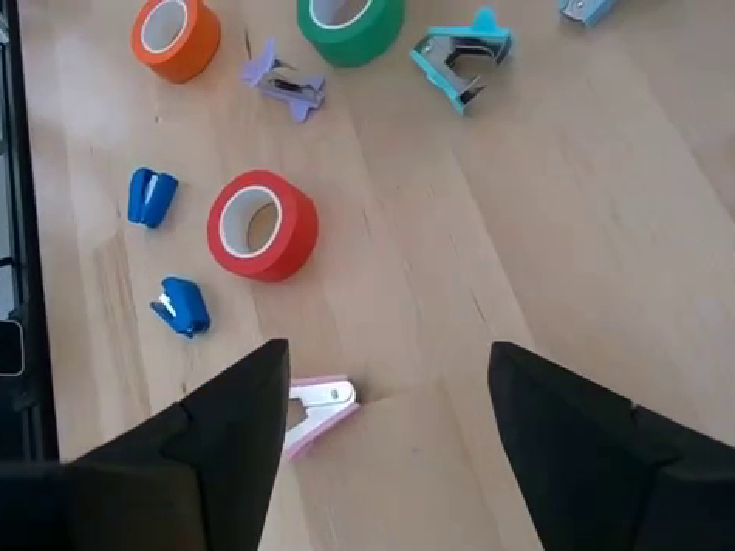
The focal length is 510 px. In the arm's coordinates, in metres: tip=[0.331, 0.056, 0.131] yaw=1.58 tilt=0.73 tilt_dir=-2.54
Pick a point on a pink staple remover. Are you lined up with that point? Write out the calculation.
Pink staple remover: pixel (327, 393)
Going straight down, the gripper lands at: (509, 377)
Offset right in the image ~ -0.089 m
Offset up in the image ~ -0.007 m
Image right, in the arm's axes = (cos(yaw), sin(yaw)) = (cos(1.58), sin(1.58)) = (-0.009, 1.000)
Image up, in the arm's axes = (-sin(yaw), cos(yaw)) = (-1.000, -0.009)
Move = offset right * image right + offset up * image up = -0.089 * (-0.009, 1.000) + (-0.007) * (-1.000, -0.009) = (0.008, -0.089) m
Goal = tip + move = (0.331, 0.056) + (0.008, -0.089) = (0.339, -0.033) m
Distance to move = sqrt(0.008**2 + (-0.089)**2) = 0.089 m
Lined up (within 0.02 m)? 0.089 >= 0.02, so no
